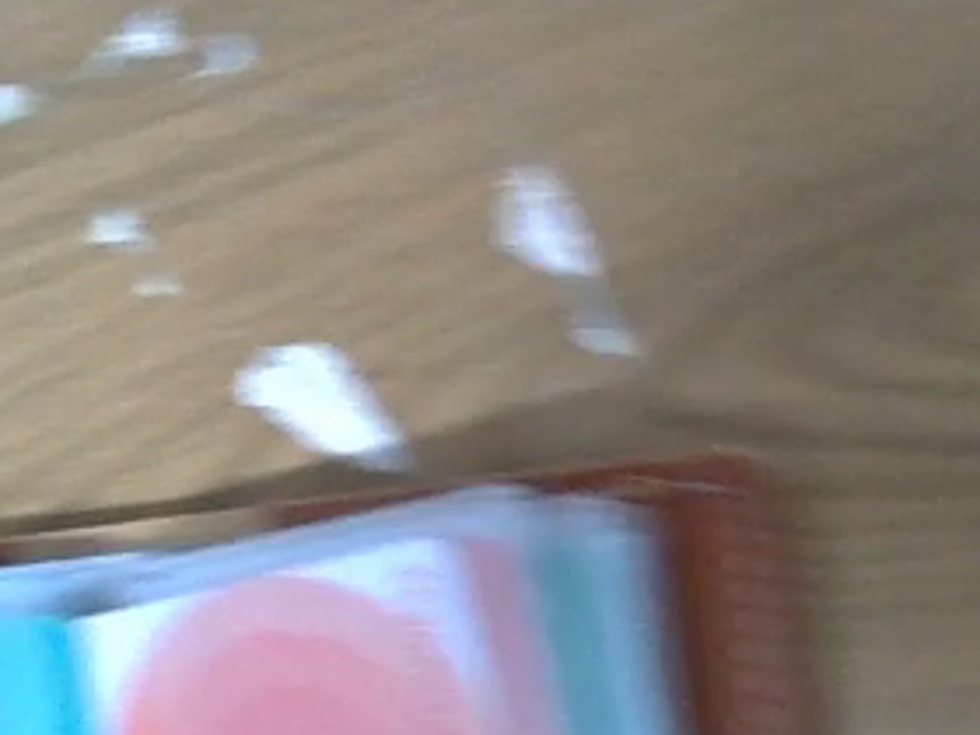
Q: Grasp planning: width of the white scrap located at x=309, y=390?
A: I'd put it at 1.1 centimetres.
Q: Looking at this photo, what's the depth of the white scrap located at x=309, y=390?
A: Estimated at 16.0 centimetres.
